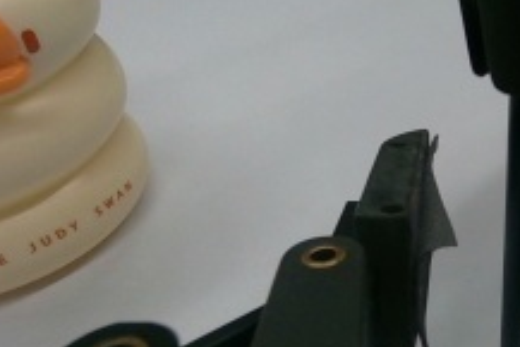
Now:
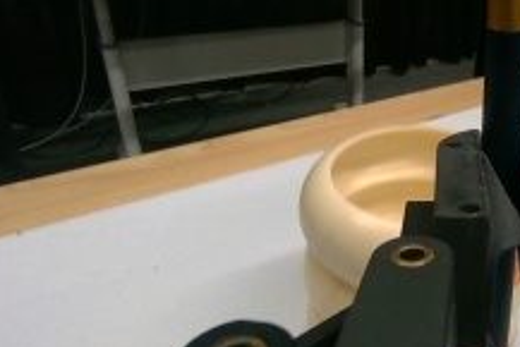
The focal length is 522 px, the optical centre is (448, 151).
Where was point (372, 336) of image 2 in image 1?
on the gripper
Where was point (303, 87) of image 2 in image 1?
hidden
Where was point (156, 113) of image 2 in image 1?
out of view
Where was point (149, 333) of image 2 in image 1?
out of view
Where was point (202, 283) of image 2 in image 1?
out of view
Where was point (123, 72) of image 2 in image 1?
out of view
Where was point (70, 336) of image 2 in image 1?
out of view
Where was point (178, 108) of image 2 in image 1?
out of view
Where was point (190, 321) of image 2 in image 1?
out of view
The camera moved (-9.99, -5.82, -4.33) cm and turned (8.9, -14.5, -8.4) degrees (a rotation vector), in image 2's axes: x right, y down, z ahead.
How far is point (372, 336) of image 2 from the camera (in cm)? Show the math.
Same point in image 1: it moves with the camera, so can't triangulate
Estimated depth ≈ 5.7 cm
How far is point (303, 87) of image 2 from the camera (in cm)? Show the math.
Same point in image 1: hidden, so can't triangulate
Estimated depth ≈ 220.9 cm
